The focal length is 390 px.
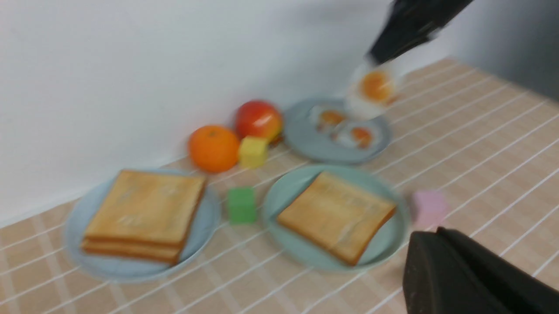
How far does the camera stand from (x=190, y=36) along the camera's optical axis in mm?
521

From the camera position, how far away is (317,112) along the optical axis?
0.737 metres

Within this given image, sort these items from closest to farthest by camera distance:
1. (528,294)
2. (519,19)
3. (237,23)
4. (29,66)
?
1. (528,294)
2. (29,66)
3. (237,23)
4. (519,19)

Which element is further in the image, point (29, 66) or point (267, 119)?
point (267, 119)

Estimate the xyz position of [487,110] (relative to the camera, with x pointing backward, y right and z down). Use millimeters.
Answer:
(-820, 424, -105)

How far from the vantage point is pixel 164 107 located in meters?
0.560

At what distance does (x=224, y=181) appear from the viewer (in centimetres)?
60.6

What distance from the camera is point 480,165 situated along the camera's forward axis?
671 mm

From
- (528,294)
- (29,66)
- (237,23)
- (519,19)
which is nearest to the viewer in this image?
(528,294)

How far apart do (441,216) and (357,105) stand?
0.637ft

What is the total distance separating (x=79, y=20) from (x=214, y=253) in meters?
0.307

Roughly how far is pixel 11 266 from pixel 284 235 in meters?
0.328

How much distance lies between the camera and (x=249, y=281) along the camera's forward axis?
46.3 centimetres

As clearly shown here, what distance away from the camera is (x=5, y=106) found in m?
0.433

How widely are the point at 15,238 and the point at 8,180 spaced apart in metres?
0.076

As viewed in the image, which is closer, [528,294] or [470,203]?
[528,294]

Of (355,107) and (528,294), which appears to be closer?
(528,294)

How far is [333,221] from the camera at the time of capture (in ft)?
1.681

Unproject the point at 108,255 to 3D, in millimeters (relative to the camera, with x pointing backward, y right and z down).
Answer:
(-471, -206, 112)

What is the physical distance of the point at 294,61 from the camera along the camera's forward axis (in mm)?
657

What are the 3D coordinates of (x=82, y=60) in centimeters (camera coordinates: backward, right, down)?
(-45.4, -22.9, -11.7)

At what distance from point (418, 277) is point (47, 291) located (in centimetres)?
46.6

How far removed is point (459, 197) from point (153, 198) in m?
0.446
